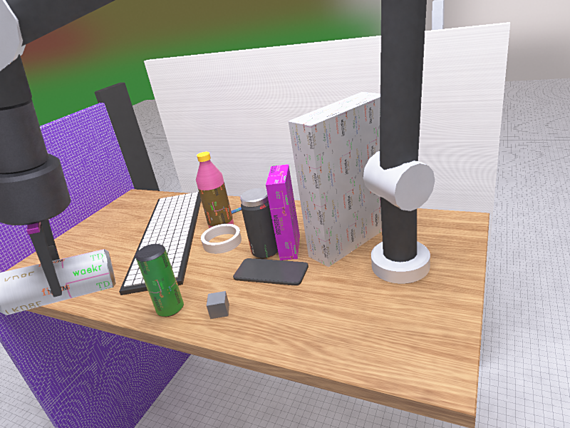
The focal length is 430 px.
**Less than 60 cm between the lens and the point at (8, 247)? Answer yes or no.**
no

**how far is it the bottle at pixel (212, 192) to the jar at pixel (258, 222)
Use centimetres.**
18.9

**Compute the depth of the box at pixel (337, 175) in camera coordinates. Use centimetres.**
79.3

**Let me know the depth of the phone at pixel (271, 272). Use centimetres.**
85.5

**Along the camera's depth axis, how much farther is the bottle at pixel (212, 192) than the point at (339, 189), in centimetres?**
19.2

